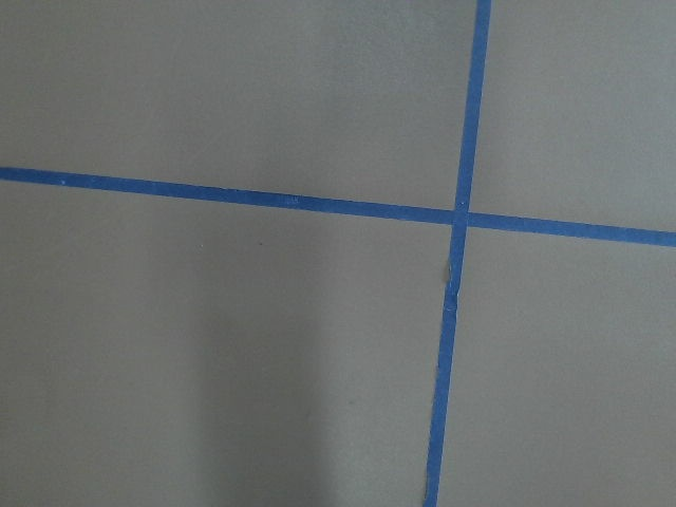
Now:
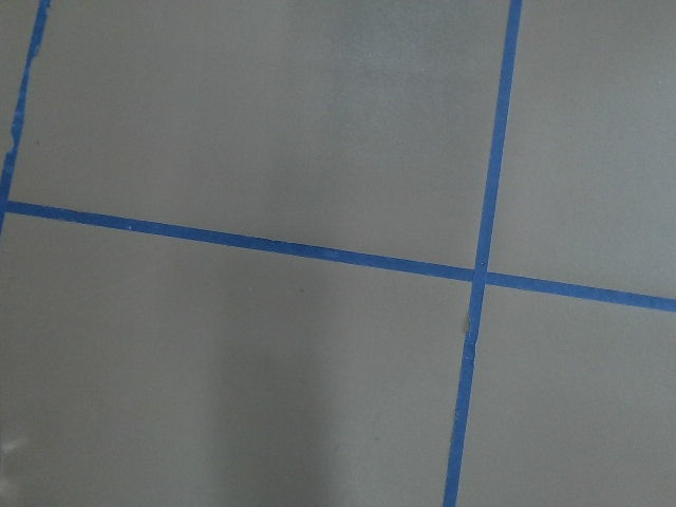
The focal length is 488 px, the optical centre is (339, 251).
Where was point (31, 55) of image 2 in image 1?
out of view
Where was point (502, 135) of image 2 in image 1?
[482, 54]
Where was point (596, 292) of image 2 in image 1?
[592, 229]
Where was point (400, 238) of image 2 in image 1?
[370, 179]
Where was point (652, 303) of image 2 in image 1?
[656, 239]
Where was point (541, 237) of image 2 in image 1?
[529, 170]
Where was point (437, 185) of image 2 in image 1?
[410, 115]
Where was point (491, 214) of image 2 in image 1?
[472, 147]
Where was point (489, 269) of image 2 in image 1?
[471, 210]
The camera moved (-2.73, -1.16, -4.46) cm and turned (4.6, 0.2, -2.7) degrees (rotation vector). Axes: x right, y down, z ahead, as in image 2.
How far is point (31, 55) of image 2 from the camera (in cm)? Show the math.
In image 1: out of view, so can't triangulate
Estimated depth: about 41.6 cm
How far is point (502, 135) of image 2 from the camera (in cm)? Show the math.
In image 1: (482, 54)
Lens distortion: small
With the camera's turn undone = (482, 54) rotated by (-4.6, -0.2, 2.7) degrees = (484, 105)
Parallax in y = 105 - 135 = -30 px
Pixels from centre = 105 - 251 = -146 px
Depth = (focal length * move down - pixels from centre * move ahead) / parallax = (488 * (-1.16) - (-146) * (-4.46)) / (-30) = (-566.08 - 651.16) / (-30) = -1217.24 / (-30) = 40.6 cm
